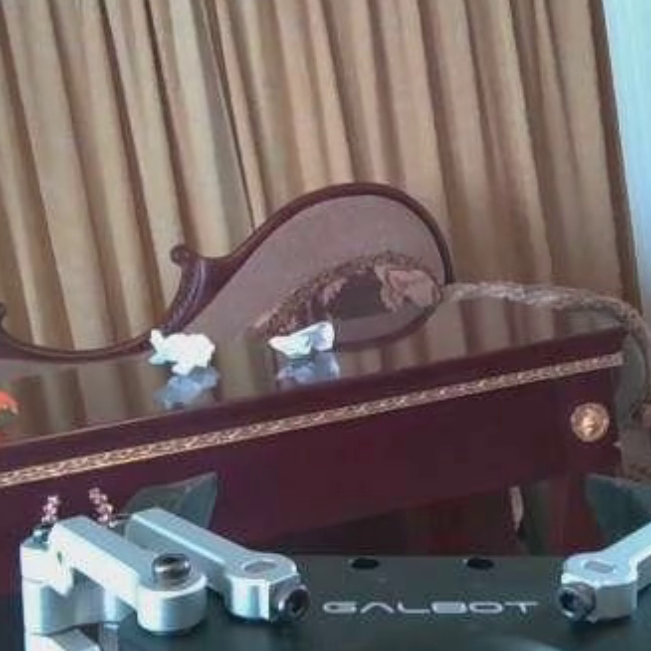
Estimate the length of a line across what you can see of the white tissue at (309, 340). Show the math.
Real size ≈ 7.0 cm
Endpoints: (277, 351), (332, 333)
Size in the image = √((332 - 277)² + (351 - 333)²) = 58 px
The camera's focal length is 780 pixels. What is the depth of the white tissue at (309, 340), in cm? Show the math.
Distance from the camera = focal length · real size / size in the image = 780 · 7.0 / 58 = 94.1 cm
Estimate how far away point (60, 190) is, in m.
2.71
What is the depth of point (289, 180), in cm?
291.5
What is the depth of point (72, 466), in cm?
75.1
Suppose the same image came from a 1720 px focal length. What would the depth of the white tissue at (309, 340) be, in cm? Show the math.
Distance from the camera = focal length · real size / size in the image = 1720 · 7.0 / 58 = 207.6 cm
